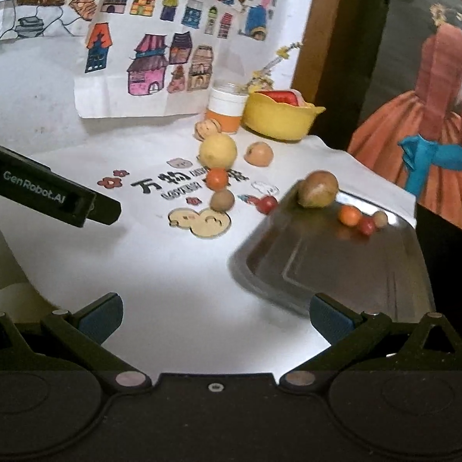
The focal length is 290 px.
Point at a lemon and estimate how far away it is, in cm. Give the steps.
Pixel: (218, 151)
Opposite edges: (198, 150), (237, 152)
Size in pixels = √((237 - 198)² + (152 - 150)²) = 39 px
Actual size ≈ 5.6 cm
Depth = focal length × actual size / size in pixels = 290 × 5.6 / 39 = 41.6 cm
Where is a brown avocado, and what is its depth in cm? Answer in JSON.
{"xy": [318, 187], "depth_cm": 36.9}
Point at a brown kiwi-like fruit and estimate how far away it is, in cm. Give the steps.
Pixel: (222, 200)
Opposite edges: (215, 211), (229, 190)
Size in pixels = √((229 - 215)² + (211 - 190)²) = 25 px
Actual size ≈ 2.8 cm
Depth = focal length × actual size / size in pixels = 290 × 2.8 / 25 = 32.5 cm
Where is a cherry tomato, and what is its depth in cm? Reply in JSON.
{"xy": [268, 203], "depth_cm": 34.6}
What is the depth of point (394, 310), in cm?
23.4
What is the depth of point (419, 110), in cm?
70.4
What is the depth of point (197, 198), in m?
0.352
